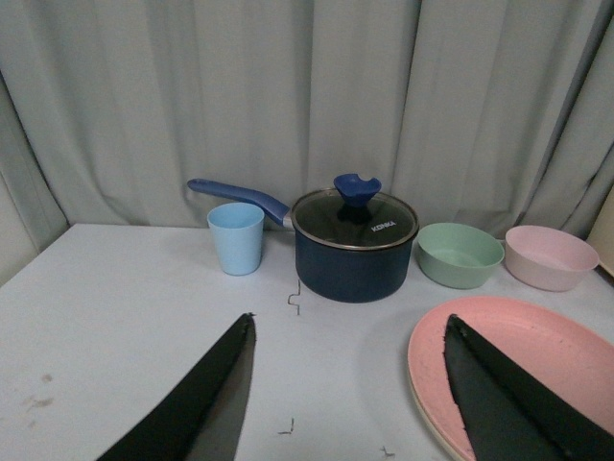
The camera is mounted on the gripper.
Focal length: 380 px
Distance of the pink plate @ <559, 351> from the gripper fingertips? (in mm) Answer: 436mm.
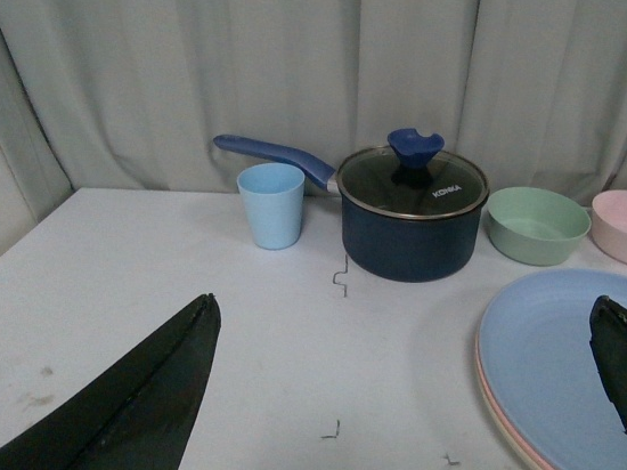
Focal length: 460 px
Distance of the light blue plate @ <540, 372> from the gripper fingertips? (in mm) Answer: 348mm.
